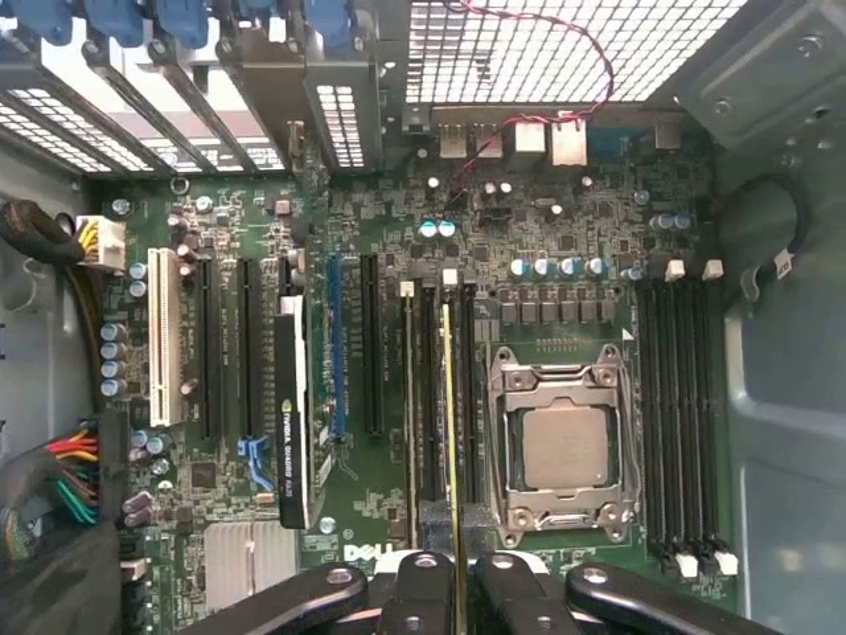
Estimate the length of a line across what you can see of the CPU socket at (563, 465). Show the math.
Actual span ≈ 8.3 cm
Endpoints: (562, 364), (565, 528)
Apparent span = √((565 − 562)² + (528 − 364)²) = 164 px
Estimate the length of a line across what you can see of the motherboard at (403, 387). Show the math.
Actual span ≈ 31.1 cm
Endpoints: (110, 400), (718, 374)
Apparent span = √((718 − 110)² + (400 − 374)²) = 609 px
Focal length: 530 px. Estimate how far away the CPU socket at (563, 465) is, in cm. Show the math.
Distance from the camera = focal length × actual span / apparent span = 530 × 8.3 / 164 = 26.8 cm
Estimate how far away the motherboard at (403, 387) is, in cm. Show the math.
Distance from the camera = focal length × actual span / apparent span = 530 × 31.1 / 609 = 27.1 cm
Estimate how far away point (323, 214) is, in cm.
23.1
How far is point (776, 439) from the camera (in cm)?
24.4
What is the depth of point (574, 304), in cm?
27.1
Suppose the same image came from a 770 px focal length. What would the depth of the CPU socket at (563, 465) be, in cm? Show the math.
Distance from the camera = focal length × actual span / apparent span = 770 × 8.3 / 164 = 39.0 cm
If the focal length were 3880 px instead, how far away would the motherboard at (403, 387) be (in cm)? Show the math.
Distance from the camera = focal length × actual span / apparent span = 3880 × 31.1 / 609 = 198.1 cm
